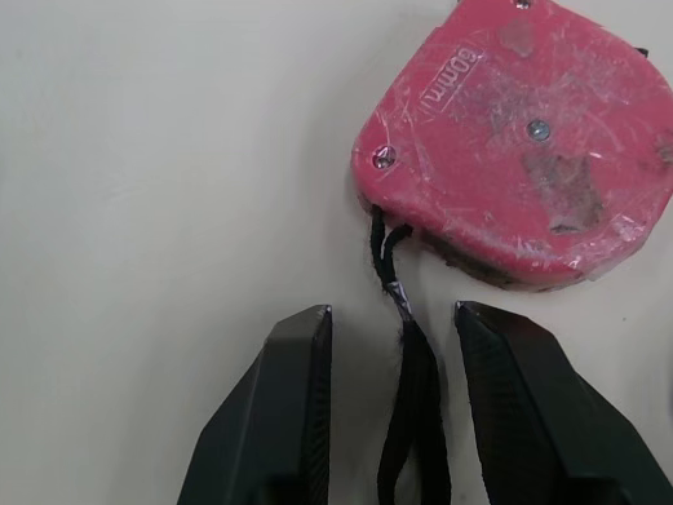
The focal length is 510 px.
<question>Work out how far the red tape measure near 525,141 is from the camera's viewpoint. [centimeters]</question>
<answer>Depth: 9.8 cm.</answer>
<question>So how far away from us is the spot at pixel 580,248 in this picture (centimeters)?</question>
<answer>Estimated at 9.2 cm.</answer>
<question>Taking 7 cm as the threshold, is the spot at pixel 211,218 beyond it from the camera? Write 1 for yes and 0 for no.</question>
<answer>1</answer>
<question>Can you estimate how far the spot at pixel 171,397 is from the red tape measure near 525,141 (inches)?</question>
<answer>approx 3.4 in</answer>
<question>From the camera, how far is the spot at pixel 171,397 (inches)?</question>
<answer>Somewhere near 4.1 in.</answer>
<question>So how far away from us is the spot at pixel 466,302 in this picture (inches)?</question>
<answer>Close to 3.8 in.</answer>
